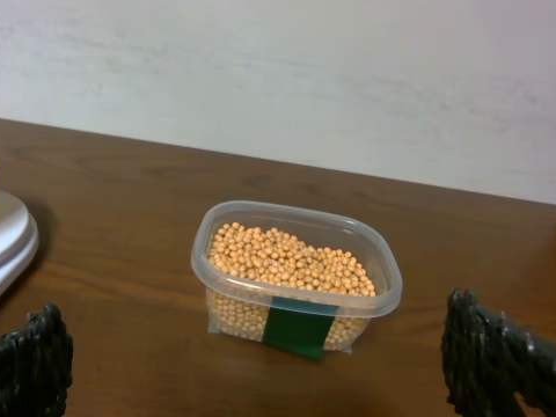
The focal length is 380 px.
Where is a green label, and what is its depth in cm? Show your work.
Location: (299, 328)
Edge pixels: (267, 316), (326, 333)
Apparent size = sqrt((326 - 267)**2 + (333 - 316)**2) = 61 px
Physical size ~ 4.6 cm
Depth = focal length * physical size / apparent size = 380 * 4.6 / 61 = 28.7 cm
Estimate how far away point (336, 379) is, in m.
0.28
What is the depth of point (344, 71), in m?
0.55
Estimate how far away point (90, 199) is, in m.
0.45
